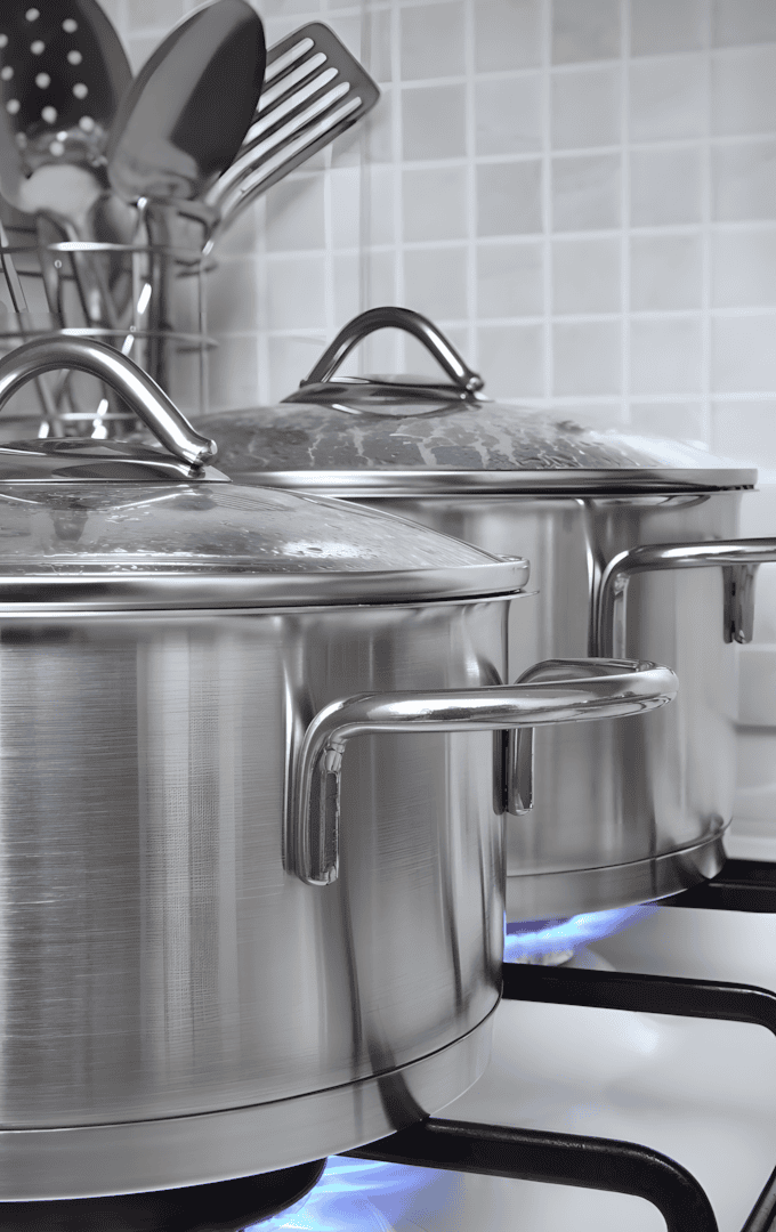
What does the pot lid at column 441, row 436 measure lengthwise? Report lengths in mm. A rough figure will do.

220 mm

Give me the range from the camera to the pot lid at column 441, row 436. Report lengths in mm. A rough figure will do.

821 mm

